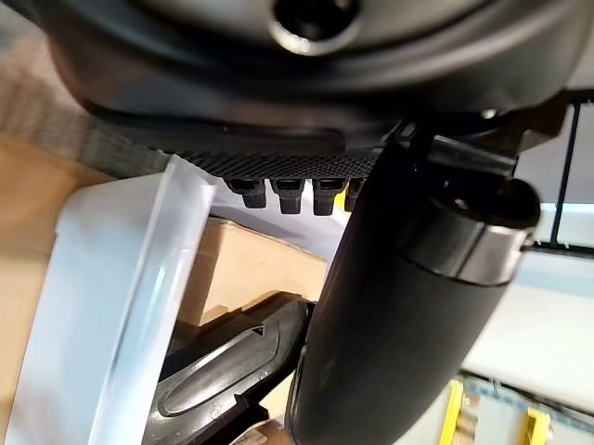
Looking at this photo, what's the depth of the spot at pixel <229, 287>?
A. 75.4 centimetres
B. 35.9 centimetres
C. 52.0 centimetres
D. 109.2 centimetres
B

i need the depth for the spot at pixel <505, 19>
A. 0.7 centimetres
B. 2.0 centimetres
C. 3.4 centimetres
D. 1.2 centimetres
C

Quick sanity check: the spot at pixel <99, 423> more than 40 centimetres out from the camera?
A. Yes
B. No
B

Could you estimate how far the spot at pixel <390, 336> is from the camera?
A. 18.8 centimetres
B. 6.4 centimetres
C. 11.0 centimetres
B

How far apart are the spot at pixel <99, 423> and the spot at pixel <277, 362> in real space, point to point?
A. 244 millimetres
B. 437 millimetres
A

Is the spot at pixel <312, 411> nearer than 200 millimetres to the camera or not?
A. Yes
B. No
A

